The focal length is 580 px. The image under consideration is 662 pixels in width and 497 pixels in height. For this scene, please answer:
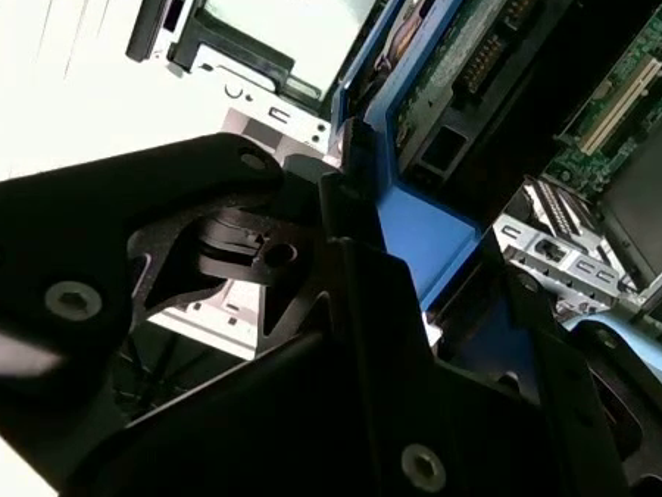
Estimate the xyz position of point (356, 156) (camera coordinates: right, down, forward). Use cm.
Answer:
(0.6, -2.3, 14.2)

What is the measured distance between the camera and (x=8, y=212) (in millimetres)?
76

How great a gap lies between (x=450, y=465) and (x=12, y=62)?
20.72 inches

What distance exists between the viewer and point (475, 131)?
0.124 meters

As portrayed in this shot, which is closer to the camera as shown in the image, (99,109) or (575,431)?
(575,431)

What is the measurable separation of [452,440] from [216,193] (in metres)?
0.054

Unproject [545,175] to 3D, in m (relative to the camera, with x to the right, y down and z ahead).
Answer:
(0.179, -0.061, 0.475)

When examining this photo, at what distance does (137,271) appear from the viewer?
0.092 metres

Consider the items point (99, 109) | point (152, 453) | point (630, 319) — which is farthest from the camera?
point (630, 319)

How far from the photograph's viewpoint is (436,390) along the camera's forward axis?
77mm

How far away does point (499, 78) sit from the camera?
11.9cm

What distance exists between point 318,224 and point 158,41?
0.226 metres

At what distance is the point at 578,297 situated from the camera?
402 mm

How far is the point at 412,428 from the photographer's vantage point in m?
0.070

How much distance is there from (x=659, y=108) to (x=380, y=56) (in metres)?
0.333

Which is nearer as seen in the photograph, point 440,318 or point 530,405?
point 530,405

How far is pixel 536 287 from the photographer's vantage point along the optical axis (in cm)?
12.7

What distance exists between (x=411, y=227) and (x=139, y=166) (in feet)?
0.207

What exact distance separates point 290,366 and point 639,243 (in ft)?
1.267

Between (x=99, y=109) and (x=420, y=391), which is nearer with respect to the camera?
(x=420, y=391)

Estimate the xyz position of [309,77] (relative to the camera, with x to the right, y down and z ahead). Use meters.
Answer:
(-0.011, -0.092, 0.309)

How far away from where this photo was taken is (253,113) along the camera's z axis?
307 millimetres

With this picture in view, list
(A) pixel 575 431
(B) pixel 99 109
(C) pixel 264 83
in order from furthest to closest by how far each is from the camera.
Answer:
(B) pixel 99 109 > (C) pixel 264 83 > (A) pixel 575 431
